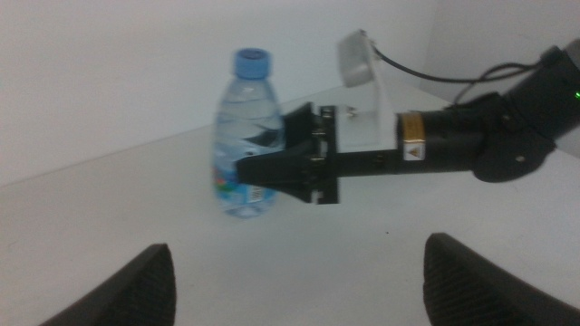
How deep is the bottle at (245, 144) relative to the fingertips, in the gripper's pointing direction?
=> Estimated 23.1 cm.
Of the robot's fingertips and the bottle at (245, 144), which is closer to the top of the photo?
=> The bottle at (245, 144) is nearer the top of the photo than the robot's fingertips.
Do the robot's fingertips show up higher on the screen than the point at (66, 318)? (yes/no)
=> Yes.
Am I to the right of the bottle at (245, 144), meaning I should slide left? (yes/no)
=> yes
